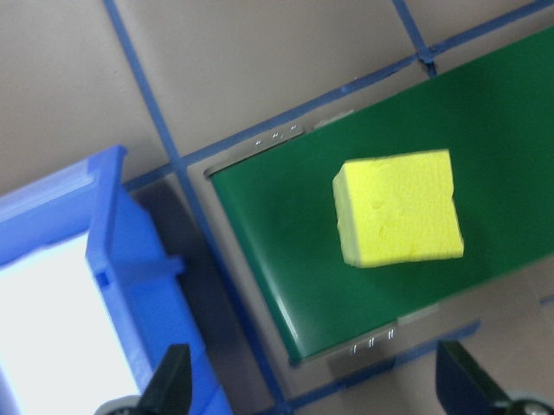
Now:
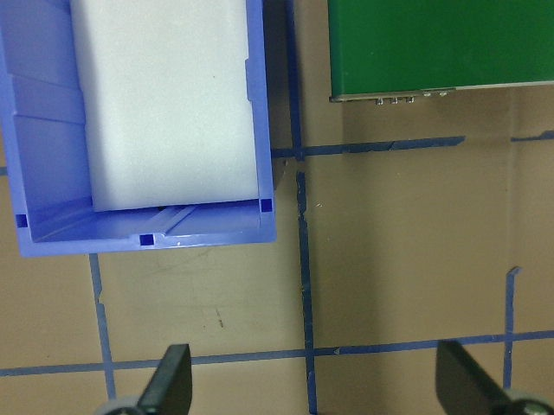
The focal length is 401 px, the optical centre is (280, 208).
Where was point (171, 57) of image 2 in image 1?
[95, 364]
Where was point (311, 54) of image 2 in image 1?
[257, 290]
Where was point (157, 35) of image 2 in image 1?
[73, 346]
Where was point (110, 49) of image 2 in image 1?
[26, 379]
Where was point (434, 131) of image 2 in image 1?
[439, 326]
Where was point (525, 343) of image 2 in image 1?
out of view
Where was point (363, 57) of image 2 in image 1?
[308, 306]
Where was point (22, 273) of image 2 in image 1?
out of view
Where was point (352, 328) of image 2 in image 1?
out of view
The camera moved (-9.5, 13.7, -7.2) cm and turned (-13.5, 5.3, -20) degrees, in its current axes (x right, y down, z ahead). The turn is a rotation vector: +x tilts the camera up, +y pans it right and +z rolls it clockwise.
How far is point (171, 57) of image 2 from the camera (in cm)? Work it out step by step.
In image 1: (95, 364)
Lens distortion: small
Corrected for the turn = (95, 364) rotated by (13.5, -5.3, 20) degrees = (30, 192)
Disparity in x = 30 - 171 = -141 px
Pixels from centre = 30 - 280 = -250 px
Depth = (focal length * move right - pixels from centre * move ahead) / disparity = (401 * (-9.5) - (-250) * (-7.2)) / (-141) = (-3809.5 - 1800) / (-141) = -5609.5 / (-141) = 39.8 cm
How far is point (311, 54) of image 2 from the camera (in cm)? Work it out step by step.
In image 1: (257, 290)
Lens distortion: small
Corrected for the turn = (257, 290) rotated by (13.5, -5.3, 20) degrees = (210, 177)
Disparity in y = 177 - 54 = 123 px
Pixels from centre = 177 - 208 = -31 px
Depth = (focal length * move down - pixels from centre * move ahead) / disparity = (401 * 13.7 - (-31) * (-7.2)) / 123 = (5493.7 - 223.2) / 123 = 5270.5 / 123 = 42.8 cm
